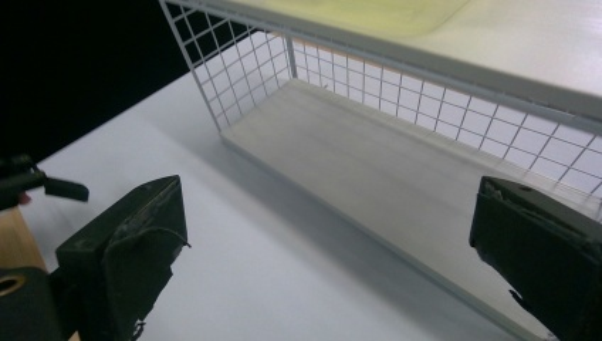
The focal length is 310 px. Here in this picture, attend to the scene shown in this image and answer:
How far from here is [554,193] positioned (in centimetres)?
29.1

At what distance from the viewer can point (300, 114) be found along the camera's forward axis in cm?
41.9

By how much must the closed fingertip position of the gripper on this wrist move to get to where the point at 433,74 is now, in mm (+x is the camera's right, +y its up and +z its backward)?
(55, 52, -34)

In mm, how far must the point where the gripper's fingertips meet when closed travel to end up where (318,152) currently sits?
257

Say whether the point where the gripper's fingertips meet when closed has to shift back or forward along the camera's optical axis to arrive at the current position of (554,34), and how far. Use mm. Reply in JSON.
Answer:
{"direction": "forward", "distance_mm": 24}

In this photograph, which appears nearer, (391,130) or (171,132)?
(391,130)

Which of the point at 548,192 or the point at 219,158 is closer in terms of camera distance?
the point at 548,192

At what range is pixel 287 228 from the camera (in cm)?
32.7

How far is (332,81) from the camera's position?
0.47 meters

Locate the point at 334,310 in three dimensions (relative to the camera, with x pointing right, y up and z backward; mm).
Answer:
(30, -122, -268)

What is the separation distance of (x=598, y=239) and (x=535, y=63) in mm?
94

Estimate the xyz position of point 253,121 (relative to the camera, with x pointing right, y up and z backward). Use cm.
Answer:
(-6.4, 6.6, -42.2)

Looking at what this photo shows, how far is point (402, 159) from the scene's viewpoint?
34.3 cm

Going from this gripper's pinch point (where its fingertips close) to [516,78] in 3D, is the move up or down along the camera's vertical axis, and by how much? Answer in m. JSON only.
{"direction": "up", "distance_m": 0.043}

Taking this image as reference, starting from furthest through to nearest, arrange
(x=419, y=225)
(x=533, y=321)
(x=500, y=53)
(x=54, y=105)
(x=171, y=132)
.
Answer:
(x=54, y=105), (x=171, y=132), (x=419, y=225), (x=533, y=321), (x=500, y=53)

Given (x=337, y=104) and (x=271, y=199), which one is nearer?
(x=271, y=199)

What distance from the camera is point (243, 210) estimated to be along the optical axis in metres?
0.35

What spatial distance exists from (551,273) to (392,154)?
29.1 centimetres

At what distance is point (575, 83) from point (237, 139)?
0.34 metres

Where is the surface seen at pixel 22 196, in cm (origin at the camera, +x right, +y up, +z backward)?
(-27.3, -2.6, -30.1)

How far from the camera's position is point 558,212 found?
0.07m

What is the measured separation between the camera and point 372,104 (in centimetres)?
42.5

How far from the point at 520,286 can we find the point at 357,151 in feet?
0.95

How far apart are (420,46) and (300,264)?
22.3cm

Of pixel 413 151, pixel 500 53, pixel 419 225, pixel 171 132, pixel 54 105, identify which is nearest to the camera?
pixel 500 53

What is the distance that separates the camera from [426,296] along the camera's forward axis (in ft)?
0.86

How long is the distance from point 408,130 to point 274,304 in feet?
0.81
